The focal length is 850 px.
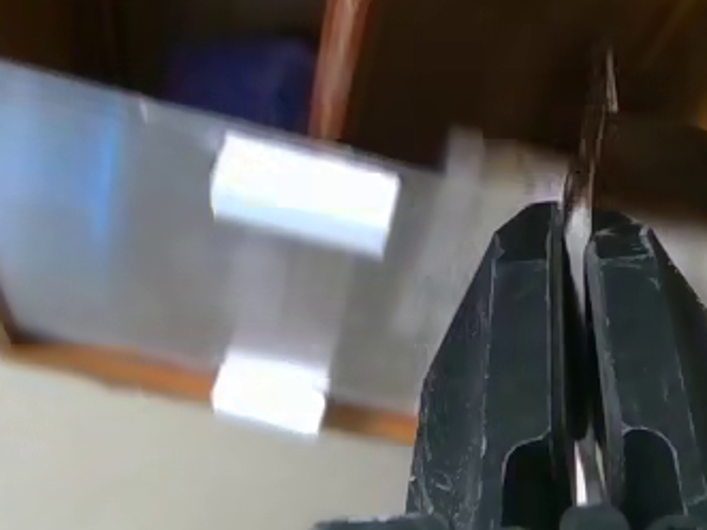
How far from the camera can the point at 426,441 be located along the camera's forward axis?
8.2 centimetres

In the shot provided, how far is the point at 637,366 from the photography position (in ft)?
0.259

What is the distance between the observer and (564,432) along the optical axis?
0.253 ft

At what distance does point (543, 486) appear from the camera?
7.6 cm

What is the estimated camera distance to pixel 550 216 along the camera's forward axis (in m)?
0.103

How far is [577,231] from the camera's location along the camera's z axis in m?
0.103
